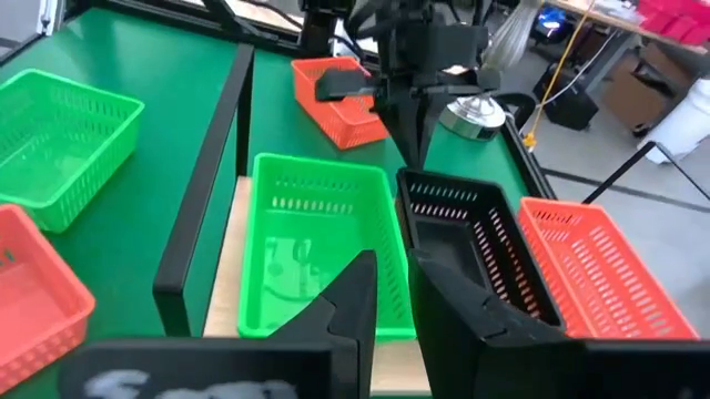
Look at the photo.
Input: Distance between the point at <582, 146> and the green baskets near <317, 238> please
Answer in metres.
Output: Estimated: 2.803 m.
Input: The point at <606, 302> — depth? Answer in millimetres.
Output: 361 mm from the camera.
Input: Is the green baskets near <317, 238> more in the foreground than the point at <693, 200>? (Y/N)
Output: Y
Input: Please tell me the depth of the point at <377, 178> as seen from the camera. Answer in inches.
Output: Estimated at 12.5 in.
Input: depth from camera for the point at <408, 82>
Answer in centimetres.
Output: Roughly 33.3 cm from the viewpoint.
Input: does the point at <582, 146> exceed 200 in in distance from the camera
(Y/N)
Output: N
